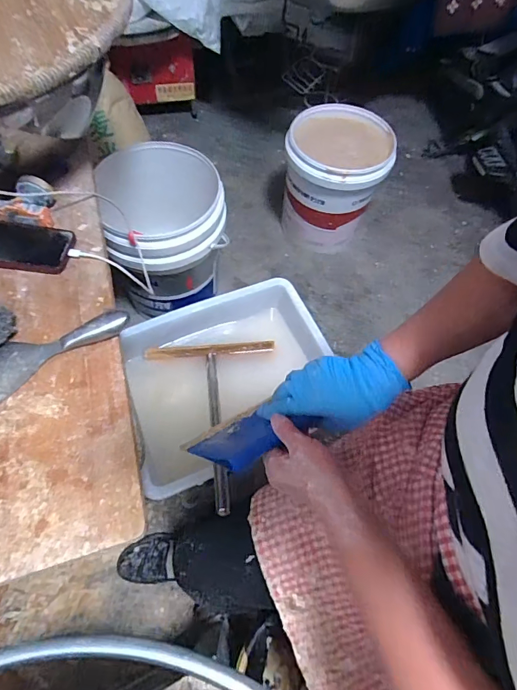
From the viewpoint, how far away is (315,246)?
132.7 centimetres

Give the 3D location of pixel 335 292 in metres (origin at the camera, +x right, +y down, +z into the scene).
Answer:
(0.246, -0.177, 1.284)

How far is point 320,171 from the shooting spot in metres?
1.028

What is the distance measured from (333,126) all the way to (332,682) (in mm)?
1186

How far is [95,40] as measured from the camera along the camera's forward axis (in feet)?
1.590

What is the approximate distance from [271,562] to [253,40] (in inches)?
67.53

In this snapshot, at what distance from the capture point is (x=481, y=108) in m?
1.314

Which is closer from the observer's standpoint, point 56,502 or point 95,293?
point 56,502

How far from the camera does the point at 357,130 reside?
3.683 feet

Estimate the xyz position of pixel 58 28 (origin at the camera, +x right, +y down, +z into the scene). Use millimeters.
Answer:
(-275, -438, 499)

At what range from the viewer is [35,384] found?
49.4cm

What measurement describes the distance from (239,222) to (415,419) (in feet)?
3.469

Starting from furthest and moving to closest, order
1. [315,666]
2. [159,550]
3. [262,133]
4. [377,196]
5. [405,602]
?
1. [262,133]
2. [377,196]
3. [159,550]
4. [315,666]
5. [405,602]

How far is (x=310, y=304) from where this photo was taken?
1.254 meters

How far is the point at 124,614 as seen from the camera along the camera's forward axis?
2.866ft

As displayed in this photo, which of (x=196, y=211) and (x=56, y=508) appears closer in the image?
(x=56, y=508)

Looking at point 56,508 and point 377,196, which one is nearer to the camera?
point 56,508

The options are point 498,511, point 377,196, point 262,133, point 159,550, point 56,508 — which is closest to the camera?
point 498,511

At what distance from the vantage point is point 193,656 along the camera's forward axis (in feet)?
1.350

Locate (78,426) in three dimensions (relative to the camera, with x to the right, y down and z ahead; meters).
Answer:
(-0.215, 0.094, 0.477)

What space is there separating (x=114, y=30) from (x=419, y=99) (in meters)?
1.540

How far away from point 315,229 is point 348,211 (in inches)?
6.71

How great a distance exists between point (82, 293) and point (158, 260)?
31.7 centimetres
